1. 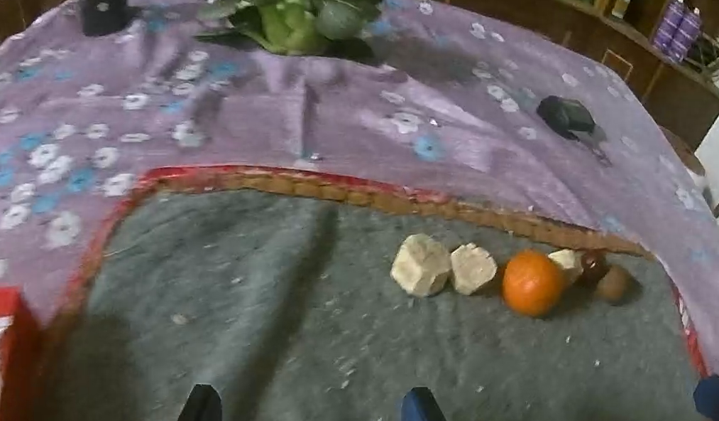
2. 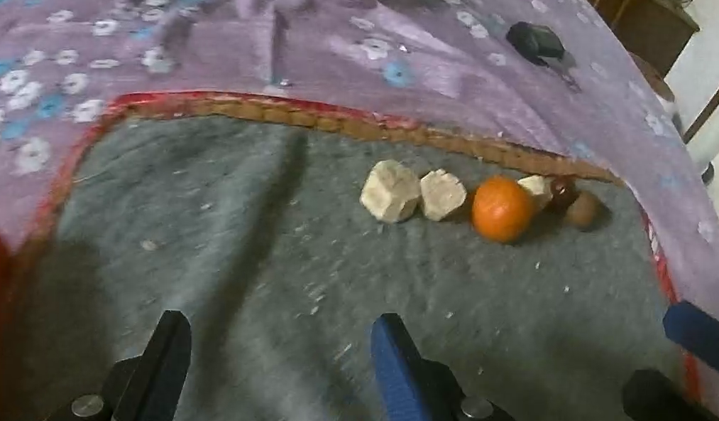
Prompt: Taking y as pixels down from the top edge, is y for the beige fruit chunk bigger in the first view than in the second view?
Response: Yes

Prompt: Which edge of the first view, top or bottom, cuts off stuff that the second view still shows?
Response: Bottom

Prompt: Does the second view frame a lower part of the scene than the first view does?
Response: Yes

